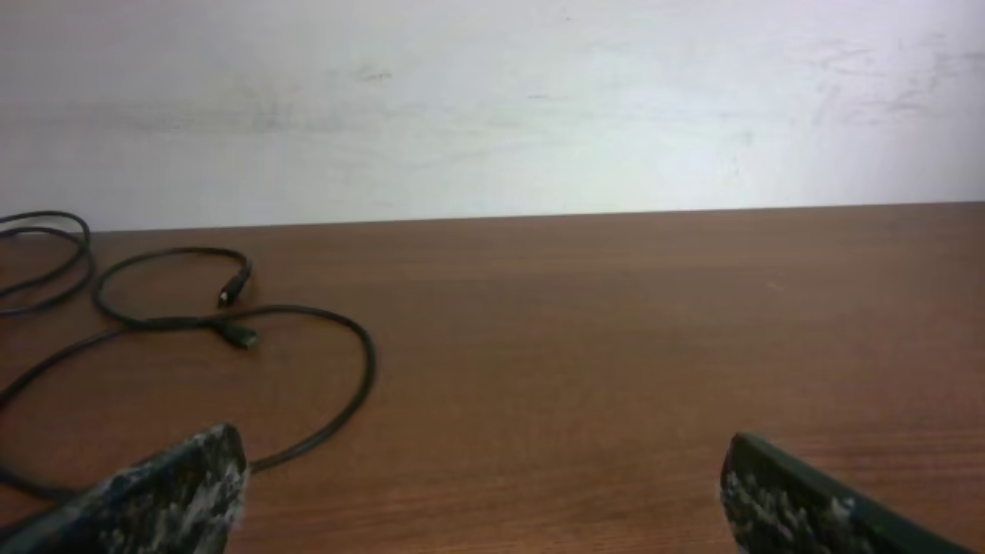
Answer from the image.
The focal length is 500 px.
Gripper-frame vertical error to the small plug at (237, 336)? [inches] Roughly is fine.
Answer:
down: 6in
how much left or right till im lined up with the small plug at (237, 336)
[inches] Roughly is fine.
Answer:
left: 8in
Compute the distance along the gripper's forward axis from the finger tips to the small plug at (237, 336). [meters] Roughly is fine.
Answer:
0.27m
